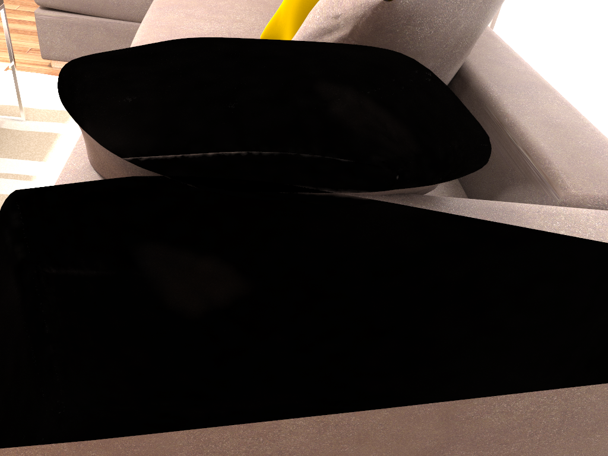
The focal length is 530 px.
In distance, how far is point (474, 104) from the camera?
4.52 ft

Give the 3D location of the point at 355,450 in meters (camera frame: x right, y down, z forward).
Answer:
(0.09, 0.40, 0.94)

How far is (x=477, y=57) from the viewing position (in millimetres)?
1541

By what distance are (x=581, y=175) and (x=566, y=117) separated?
289 mm

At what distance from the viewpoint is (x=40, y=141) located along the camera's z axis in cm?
222

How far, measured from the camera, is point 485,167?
129 cm

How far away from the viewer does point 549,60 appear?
1.92 m

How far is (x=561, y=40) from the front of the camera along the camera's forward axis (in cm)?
186

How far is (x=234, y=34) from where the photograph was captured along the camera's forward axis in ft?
6.38

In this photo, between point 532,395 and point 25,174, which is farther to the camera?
point 25,174

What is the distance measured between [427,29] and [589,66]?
950 mm

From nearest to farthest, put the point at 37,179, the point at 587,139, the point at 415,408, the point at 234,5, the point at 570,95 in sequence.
the point at 415,408 → the point at 587,139 → the point at 570,95 → the point at 37,179 → the point at 234,5

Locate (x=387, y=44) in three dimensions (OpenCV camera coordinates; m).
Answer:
(0.17, -0.36, 1.04)

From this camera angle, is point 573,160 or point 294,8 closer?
point 573,160

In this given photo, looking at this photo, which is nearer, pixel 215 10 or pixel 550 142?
pixel 550 142

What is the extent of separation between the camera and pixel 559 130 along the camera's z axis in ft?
3.96

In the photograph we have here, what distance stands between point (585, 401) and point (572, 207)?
347 millimetres

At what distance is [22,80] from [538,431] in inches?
107

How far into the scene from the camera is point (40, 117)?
2.37m

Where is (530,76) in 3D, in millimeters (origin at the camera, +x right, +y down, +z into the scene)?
(636, -426, 1479)

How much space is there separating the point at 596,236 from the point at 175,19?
1.69m

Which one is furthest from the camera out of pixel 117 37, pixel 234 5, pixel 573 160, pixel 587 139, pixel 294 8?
pixel 117 37

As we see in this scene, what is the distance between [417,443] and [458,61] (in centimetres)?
91
